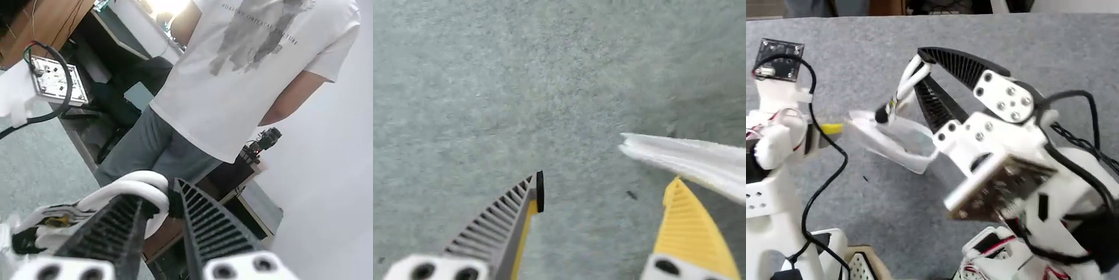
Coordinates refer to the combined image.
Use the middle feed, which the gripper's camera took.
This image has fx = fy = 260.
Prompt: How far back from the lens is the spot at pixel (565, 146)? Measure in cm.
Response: 32.5

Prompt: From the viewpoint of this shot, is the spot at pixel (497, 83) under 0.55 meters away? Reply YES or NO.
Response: YES.

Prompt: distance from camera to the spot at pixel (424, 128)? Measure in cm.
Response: 36.4

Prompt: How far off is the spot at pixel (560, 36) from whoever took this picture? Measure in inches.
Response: 14.2

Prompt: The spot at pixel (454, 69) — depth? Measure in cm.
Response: 37.6

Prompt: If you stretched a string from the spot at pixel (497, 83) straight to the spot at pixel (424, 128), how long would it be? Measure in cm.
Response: 11.8

